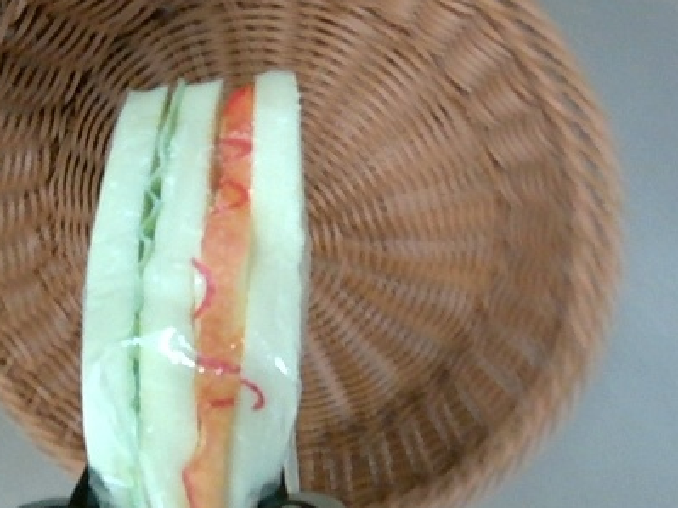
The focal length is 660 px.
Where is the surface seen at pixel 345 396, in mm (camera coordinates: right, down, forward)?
(3, 72, 336)

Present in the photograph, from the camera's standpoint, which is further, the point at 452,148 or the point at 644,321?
the point at 644,321

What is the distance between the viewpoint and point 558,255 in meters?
0.28

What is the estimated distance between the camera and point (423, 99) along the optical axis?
284 millimetres

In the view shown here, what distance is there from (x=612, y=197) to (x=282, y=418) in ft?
0.57

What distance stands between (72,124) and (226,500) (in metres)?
0.23

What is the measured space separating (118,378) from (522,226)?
0.21 m

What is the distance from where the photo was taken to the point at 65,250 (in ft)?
1.05

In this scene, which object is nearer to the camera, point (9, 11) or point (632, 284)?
point (9, 11)

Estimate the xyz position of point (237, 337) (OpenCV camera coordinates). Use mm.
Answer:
(-20, 16, 129)

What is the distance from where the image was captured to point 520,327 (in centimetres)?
29.6

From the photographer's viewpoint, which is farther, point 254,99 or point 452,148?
point 452,148

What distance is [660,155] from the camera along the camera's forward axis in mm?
301

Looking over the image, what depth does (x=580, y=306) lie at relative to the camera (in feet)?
0.88

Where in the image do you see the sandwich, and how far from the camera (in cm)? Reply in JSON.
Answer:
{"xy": [194, 376], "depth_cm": 12.6}

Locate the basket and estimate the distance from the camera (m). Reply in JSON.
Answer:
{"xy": [447, 211], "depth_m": 0.299}

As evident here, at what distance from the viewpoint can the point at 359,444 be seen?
332 millimetres

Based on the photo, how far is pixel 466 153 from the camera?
0.29m

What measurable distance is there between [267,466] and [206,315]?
3.1 cm
